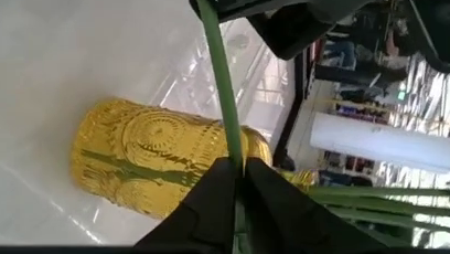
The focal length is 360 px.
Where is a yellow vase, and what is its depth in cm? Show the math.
Pixel: (148, 148)
Opposite edges: (134, 210), (160, 107)
Apparent span = sqrt((160 - 134)^2 + (210 - 107)^2) = 106 px
Real span ≈ 6.1 cm
Depth = focal length * real span / apparent span = 360 * 6.1 / 106 = 20.7 cm
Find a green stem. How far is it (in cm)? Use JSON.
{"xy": [226, 96], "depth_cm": 10.2}
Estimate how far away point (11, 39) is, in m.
0.156
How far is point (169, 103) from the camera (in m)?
0.297
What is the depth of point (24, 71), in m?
0.165
